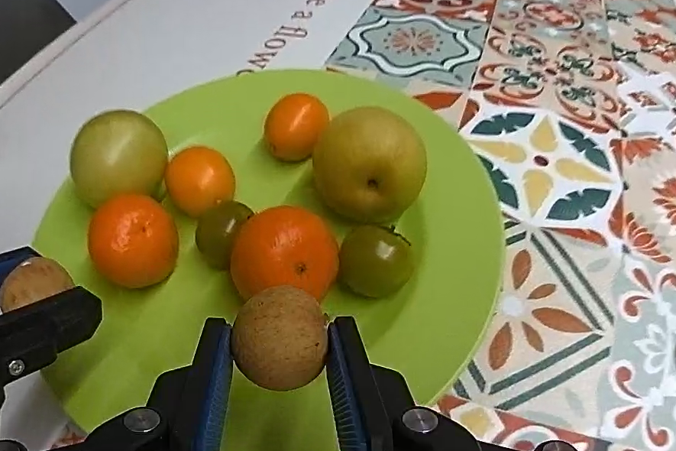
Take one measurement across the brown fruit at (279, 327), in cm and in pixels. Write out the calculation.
Physical span ≈ 2.6 cm
Edge pixels: (279, 286), (279, 390)
Span in pixels = 390 − 286 = 104 px
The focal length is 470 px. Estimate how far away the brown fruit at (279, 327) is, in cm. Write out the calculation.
Distance from the camera = focal length × physical span / span in pixels = 470 × 2.6 / 104 = 11.8 cm
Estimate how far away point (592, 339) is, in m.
0.157
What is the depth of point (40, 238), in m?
0.216
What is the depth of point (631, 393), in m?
0.138
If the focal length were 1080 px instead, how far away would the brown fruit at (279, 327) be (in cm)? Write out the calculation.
Distance from the camera = focal length × physical span / span in pixels = 1080 × 2.6 / 104 = 27.0 cm
